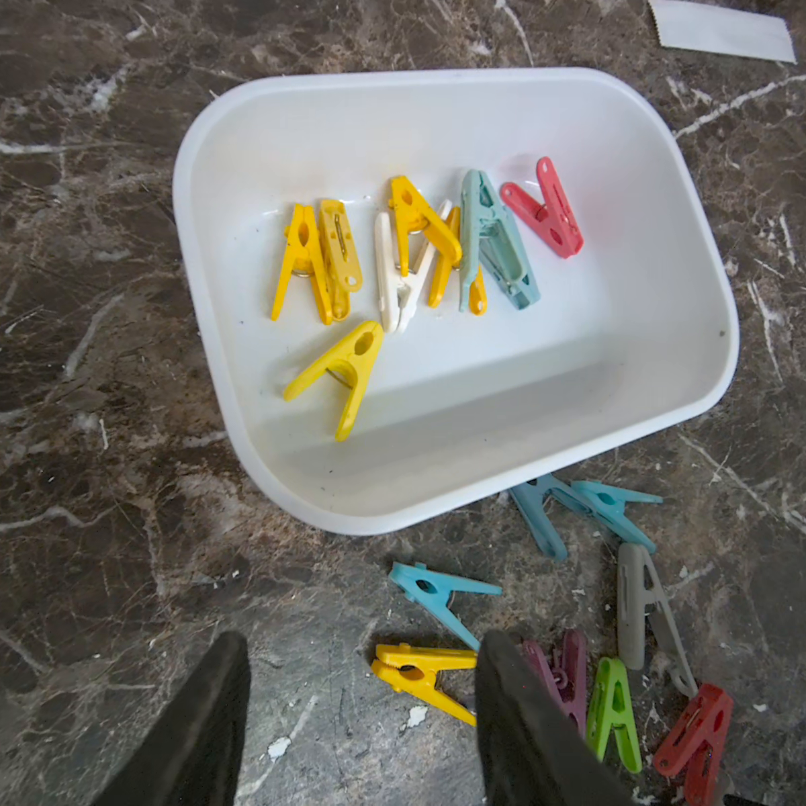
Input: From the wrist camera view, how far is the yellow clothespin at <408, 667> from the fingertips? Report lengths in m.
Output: Roughly 0.132 m.
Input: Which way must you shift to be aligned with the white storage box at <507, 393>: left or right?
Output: Should be right.
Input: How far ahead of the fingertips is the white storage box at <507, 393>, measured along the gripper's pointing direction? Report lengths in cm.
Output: Around 16.1 cm to go.
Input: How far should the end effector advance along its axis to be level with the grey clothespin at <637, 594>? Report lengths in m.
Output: Roughly 0.107 m ahead of the tips.
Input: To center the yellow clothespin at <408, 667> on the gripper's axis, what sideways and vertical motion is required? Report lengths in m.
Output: The gripper should go 0.023 m to the right and 0.108 m down.
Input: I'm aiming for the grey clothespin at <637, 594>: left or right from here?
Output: Right, no doubt.
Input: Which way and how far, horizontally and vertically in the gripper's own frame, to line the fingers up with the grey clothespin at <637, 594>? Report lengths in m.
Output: To line the gripper up with the grey clothespin at <637, 594> in its own frame, it should move 0.146 m to the right and 0.103 m down.
